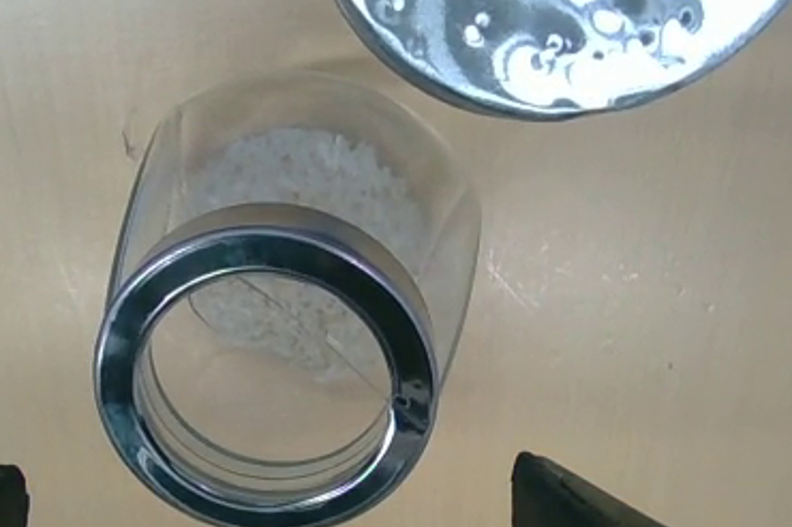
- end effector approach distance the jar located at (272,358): 0.099 m
